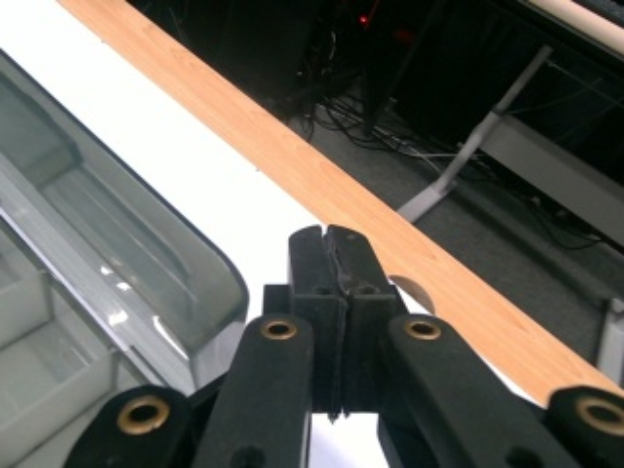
[INFO] distance camera to pixel (396, 67) (cm): 139
[INFO] camera-nearest of pixel (293, 135) and pixel (330, 367): pixel (330, 367)
[INFO] pixel (389, 301) vs pixel (63, 65) closest: pixel (389, 301)
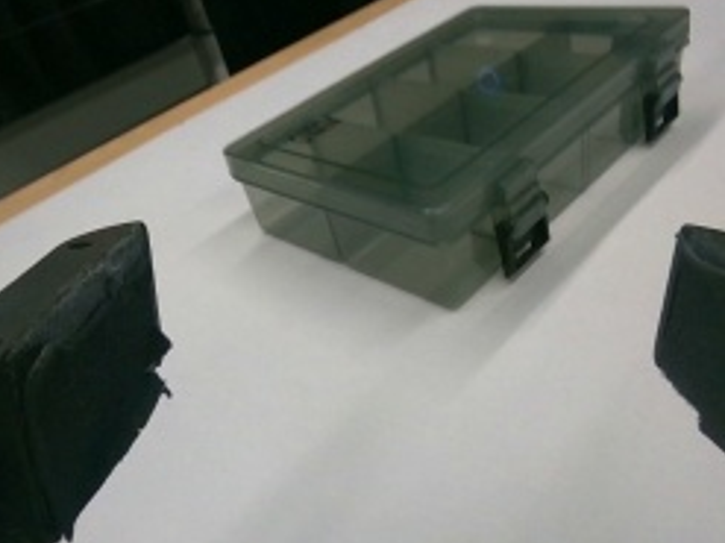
[INFO] distance camera to pixel (603, 309) (cm): 23
[INFO] camera-nearest of pixel (286, 380) and pixel (700, 83): pixel (286, 380)
[INFO] pixel (435, 465) vs pixel (227, 256) closest: pixel (435, 465)
